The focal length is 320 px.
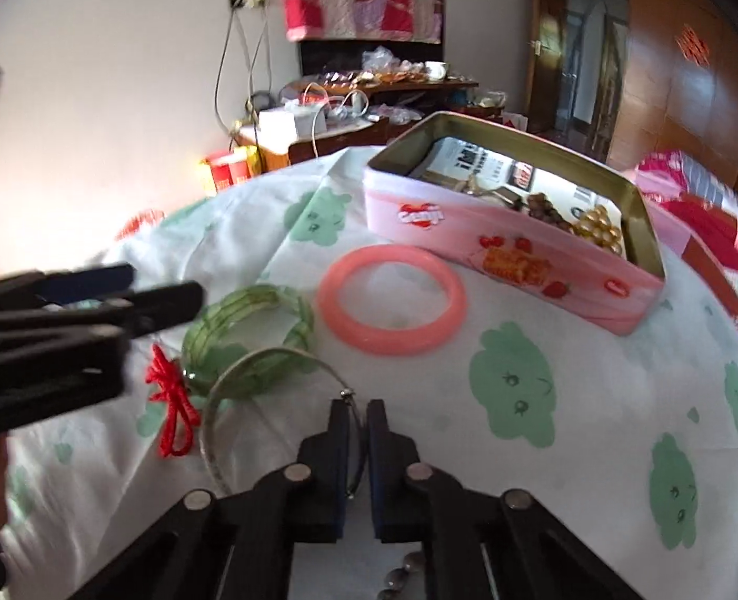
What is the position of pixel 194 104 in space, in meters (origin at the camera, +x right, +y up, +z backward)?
(-0.681, 0.811, -0.985)

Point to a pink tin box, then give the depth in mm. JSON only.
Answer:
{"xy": [494, 252], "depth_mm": 171}

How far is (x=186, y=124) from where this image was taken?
1018 mm

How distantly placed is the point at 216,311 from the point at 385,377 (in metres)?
0.087

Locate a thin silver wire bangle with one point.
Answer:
(256, 383)

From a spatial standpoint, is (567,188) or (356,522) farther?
(567,188)

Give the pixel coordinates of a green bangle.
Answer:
(249, 336)

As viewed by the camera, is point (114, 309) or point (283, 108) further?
point (283, 108)

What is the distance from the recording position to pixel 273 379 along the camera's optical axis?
130 mm

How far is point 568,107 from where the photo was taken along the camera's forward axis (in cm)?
273.0

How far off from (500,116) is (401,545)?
2.030 metres

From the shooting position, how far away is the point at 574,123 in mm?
2920

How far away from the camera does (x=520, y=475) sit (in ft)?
0.333

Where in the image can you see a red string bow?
[169,399]

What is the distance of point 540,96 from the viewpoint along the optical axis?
230.5cm

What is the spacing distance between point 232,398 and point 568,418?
0.148m

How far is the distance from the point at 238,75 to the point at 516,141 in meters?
1.285

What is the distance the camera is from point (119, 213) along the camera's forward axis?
3.385 feet

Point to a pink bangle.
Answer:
(391, 302)

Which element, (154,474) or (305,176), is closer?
(154,474)

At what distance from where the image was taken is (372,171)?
0.578ft

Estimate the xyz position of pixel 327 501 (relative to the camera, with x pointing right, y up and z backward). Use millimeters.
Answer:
(-10, -48, -66)
